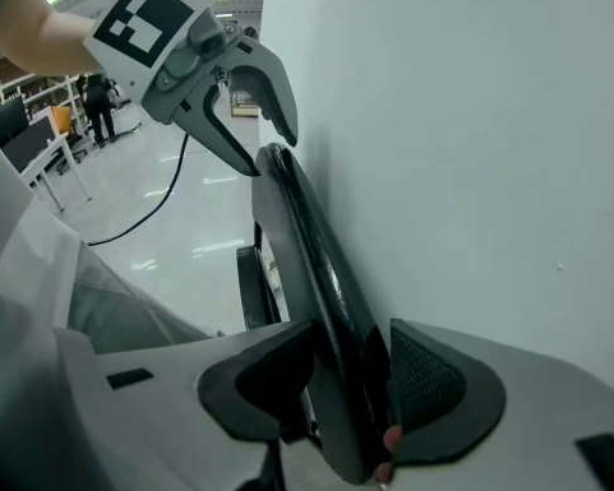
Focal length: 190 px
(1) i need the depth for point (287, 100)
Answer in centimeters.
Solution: 15.3 cm
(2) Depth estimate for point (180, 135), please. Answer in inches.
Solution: 96.0 in
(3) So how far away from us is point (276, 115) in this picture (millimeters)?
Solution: 162 mm
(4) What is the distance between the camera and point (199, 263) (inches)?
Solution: 47.4 in
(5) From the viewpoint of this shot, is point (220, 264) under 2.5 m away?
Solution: yep
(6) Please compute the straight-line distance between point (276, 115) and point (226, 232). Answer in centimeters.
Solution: 131.8 cm
